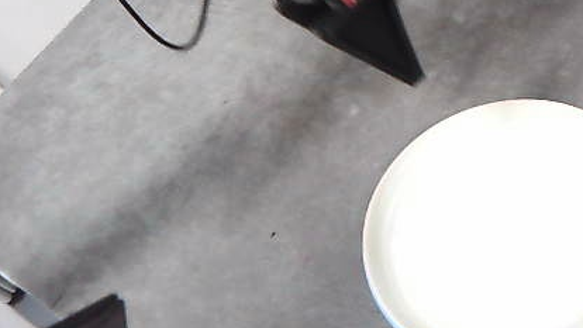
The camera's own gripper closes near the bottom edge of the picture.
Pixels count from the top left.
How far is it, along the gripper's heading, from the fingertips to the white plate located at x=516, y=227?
11.8 inches

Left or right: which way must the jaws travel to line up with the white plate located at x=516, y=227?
Right

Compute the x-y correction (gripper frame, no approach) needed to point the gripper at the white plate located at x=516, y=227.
Right 4.4 inches, down 5.3 inches

